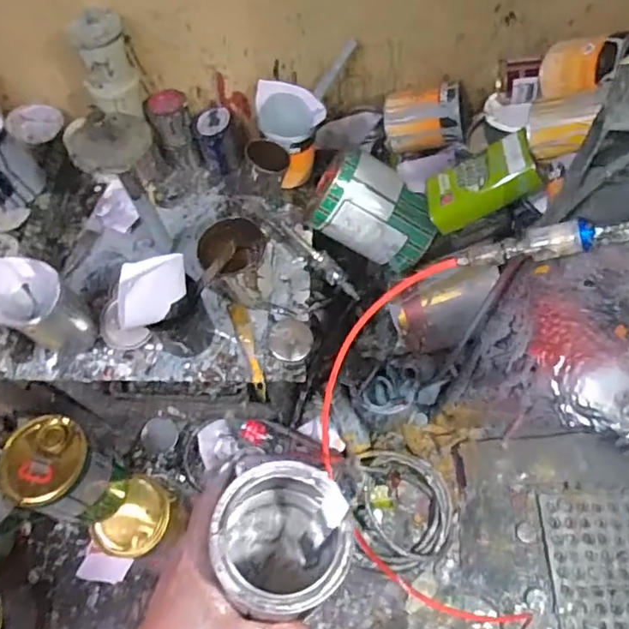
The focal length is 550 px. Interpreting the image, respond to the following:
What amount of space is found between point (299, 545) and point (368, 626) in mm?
981

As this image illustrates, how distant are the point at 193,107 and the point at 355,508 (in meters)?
0.997

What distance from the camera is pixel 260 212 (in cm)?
101.9

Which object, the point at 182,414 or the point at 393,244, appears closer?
the point at 393,244

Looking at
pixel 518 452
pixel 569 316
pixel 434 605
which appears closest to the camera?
pixel 569 316

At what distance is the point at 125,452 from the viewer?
150.9 centimetres

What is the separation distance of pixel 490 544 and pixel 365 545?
12.32 inches

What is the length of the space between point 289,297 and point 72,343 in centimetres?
38.2

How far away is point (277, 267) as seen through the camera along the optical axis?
3.446 ft

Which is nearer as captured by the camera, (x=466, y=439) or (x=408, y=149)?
(x=408, y=149)

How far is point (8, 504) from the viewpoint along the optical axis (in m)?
1.110

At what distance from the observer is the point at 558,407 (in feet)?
1.927

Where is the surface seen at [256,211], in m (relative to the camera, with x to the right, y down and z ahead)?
(-0.106, -0.190, 1.016)

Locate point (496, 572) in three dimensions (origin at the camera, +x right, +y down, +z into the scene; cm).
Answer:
(44.3, 62.5, 134.6)

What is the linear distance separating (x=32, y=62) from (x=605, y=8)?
1084mm

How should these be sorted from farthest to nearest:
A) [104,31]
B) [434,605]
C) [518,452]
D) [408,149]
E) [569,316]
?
1. [518,452]
2. [434,605]
3. [408,149]
4. [104,31]
5. [569,316]

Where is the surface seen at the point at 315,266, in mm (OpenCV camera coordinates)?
(3, -90, 1047)

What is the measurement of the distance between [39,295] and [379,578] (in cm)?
98.4

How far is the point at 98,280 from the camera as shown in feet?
3.485

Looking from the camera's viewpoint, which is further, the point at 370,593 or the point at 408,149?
the point at 370,593

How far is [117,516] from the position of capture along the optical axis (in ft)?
4.110

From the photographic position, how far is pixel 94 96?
0.998 metres

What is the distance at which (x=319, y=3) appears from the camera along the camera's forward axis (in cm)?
91.8
